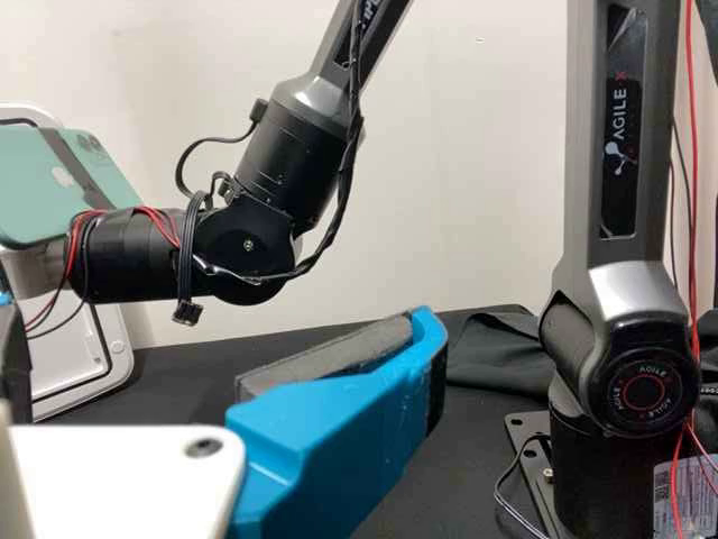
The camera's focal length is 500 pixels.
Next, the distance between the round joint cap at (642, 393) and the spot at (625, 134). 14.0 centimetres.
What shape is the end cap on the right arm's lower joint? Round, like a disc
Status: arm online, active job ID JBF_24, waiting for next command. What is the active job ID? The active job ID is JBF_24.
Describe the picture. A black and grey robot arm with red and black wires stands at a black-covered surface against a pale wall, with a blue gripper finger with a grey pad in the foreground and a mint-green phone at the left.
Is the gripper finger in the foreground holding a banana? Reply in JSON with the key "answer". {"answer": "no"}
